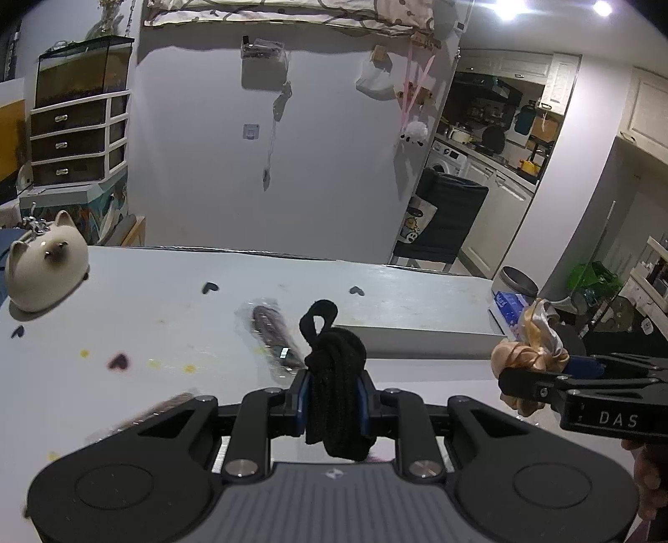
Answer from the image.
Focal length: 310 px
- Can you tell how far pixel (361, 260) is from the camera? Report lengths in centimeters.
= 139
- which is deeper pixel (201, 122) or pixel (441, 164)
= pixel (441, 164)
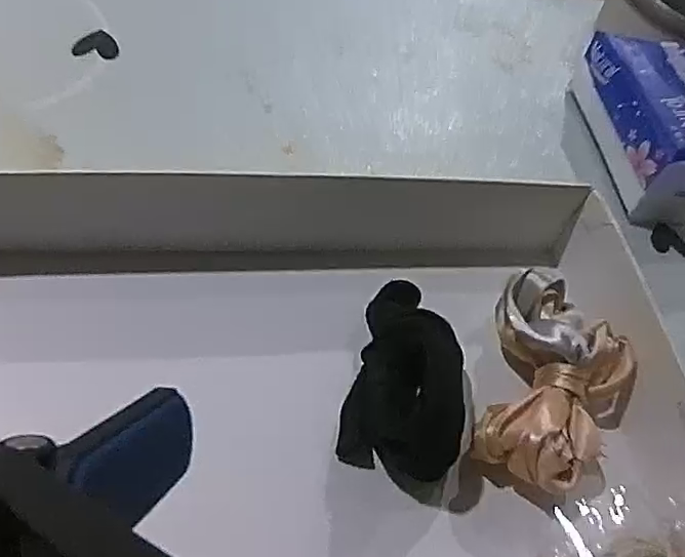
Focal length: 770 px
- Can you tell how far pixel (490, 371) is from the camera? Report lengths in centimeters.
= 34
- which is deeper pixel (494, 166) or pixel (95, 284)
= pixel (494, 166)
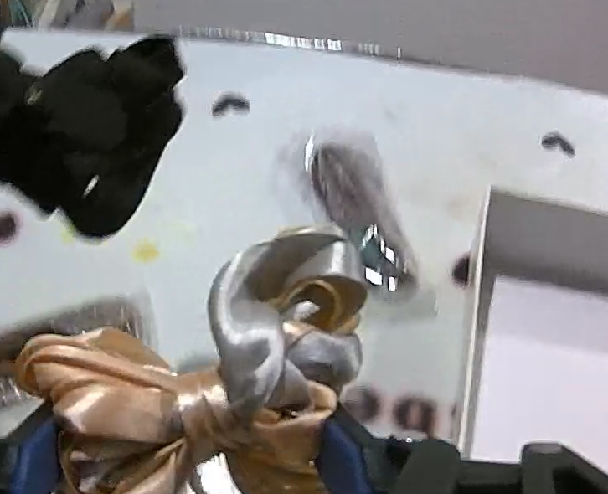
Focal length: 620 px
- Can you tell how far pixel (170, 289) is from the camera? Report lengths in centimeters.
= 33
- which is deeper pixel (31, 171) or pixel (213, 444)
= pixel (31, 171)
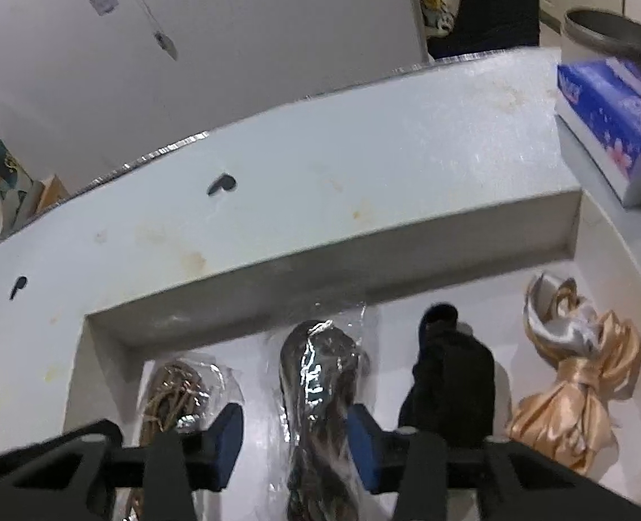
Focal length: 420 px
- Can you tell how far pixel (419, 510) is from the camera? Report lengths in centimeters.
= 6
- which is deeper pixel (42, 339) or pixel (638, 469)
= pixel (42, 339)
